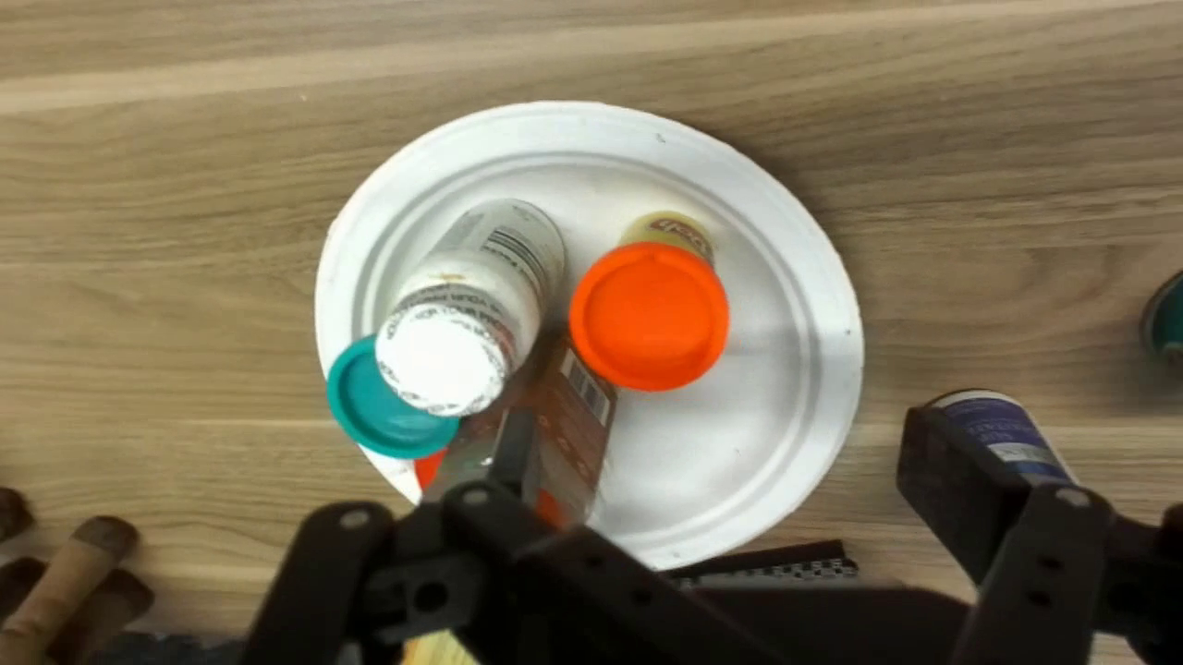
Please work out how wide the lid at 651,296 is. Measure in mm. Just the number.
50
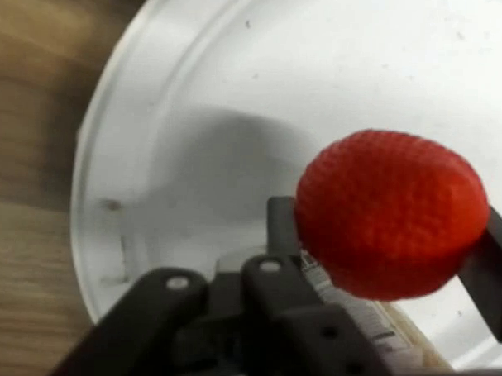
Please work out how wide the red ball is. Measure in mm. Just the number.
42
